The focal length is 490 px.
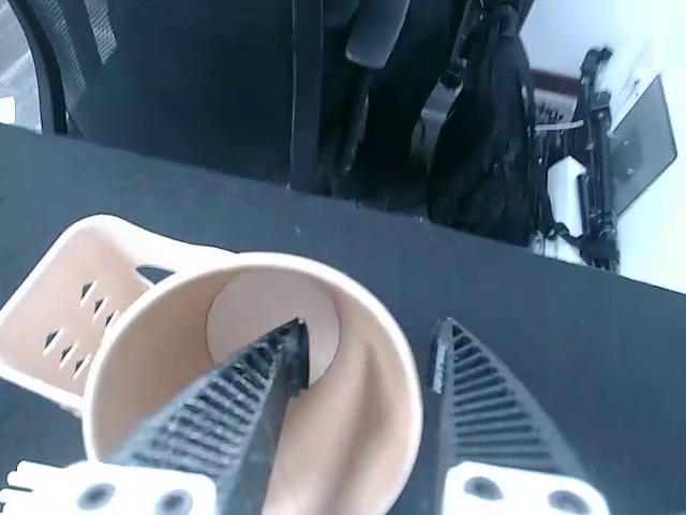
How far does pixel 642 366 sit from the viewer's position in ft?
1.156

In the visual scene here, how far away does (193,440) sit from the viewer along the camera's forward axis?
88mm

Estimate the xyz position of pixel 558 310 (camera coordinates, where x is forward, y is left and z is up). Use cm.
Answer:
(37.0, -16.7, -4.5)

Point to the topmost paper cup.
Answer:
(161, 354)

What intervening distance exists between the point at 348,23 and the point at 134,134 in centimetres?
31.2

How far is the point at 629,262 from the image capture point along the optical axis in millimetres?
775

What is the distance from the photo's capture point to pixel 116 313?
24.0cm

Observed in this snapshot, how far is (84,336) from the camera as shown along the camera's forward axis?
225 millimetres

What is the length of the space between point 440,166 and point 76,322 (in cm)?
77.6

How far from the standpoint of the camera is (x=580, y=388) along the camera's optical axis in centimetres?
34.2

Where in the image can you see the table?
(375, 241)

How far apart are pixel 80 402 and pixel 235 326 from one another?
0.188 ft

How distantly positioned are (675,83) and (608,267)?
0.988 ft

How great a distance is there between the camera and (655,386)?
13.61 inches

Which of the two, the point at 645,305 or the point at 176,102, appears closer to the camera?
the point at 645,305

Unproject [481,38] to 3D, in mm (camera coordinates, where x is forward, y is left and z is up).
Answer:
(762, -224, 331)

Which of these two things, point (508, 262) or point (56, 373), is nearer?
point (56, 373)

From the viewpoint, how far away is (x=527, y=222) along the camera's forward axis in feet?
2.705

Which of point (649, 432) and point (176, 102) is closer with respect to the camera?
point (649, 432)
